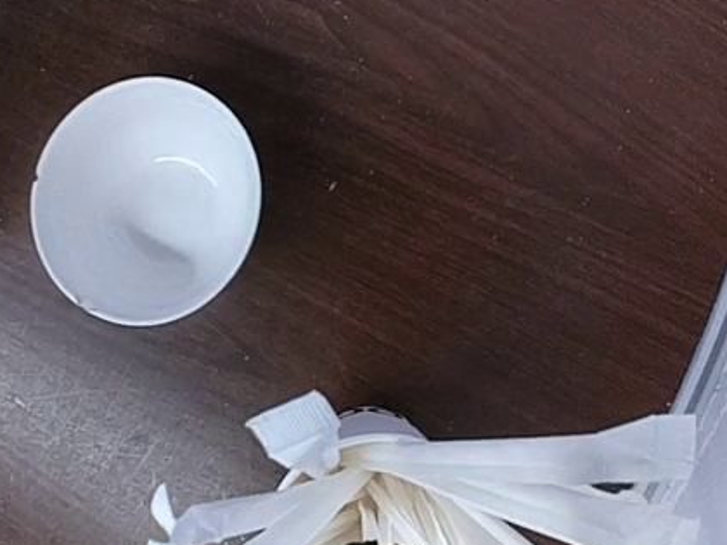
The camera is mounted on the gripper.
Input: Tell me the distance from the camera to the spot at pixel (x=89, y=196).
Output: About 0.284 meters.
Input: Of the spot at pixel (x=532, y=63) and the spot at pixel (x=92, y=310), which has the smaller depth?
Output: Should be the spot at pixel (x=92, y=310).
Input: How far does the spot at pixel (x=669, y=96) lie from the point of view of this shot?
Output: About 0.333 meters.
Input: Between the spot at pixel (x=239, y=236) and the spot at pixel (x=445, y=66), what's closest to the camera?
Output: The spot at pixel (x=239, y=236) is the nearer one.
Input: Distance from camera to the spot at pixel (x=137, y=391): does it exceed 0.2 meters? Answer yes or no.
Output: Yes
